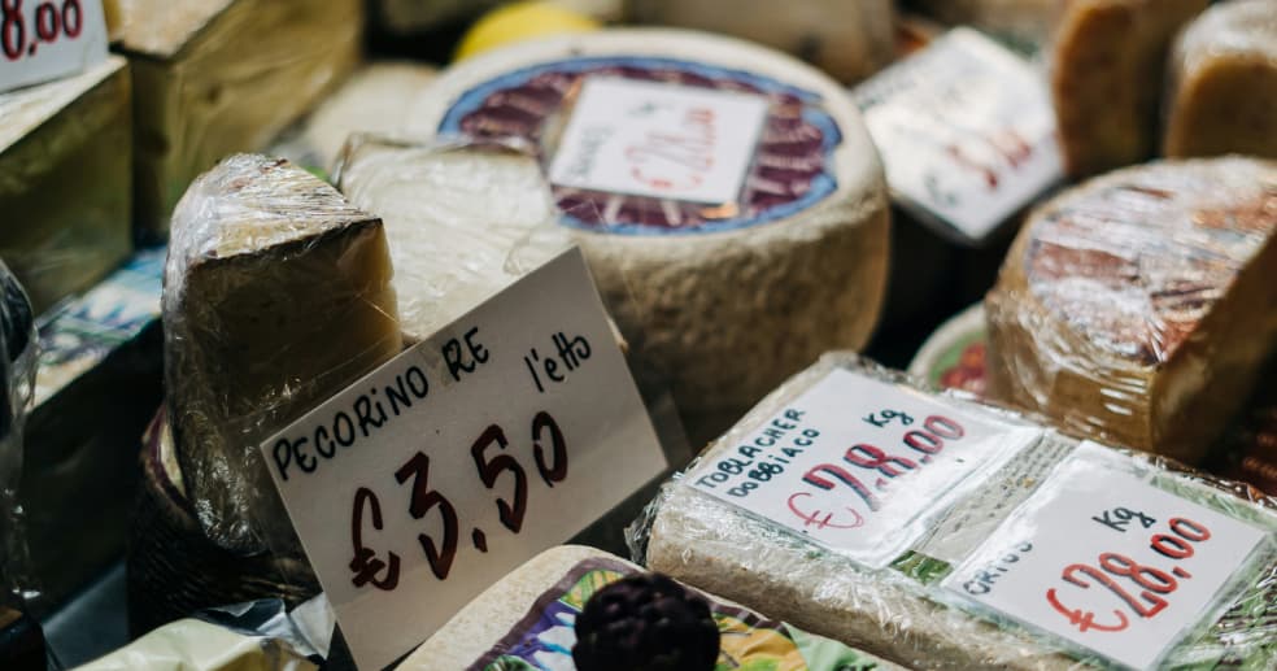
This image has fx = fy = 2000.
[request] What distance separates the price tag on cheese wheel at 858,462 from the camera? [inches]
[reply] ~23.6 inches
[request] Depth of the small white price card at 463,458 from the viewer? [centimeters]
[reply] ~58.5 centimeters
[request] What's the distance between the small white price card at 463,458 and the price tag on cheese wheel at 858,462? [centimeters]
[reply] ~11.8 centimeters
